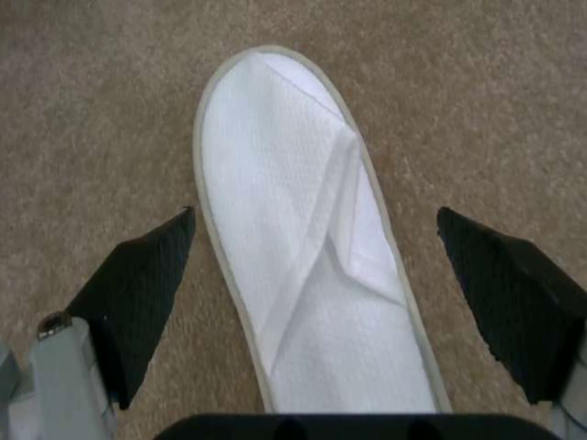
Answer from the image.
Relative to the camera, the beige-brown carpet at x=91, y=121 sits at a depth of 25 cm.
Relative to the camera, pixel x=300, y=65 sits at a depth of 25 cm.
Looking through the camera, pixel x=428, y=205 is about 21 cm away.
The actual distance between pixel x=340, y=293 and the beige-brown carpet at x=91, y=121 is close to 23 cm.
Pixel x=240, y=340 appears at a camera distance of 20 cm.
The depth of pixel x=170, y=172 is 23 cm.
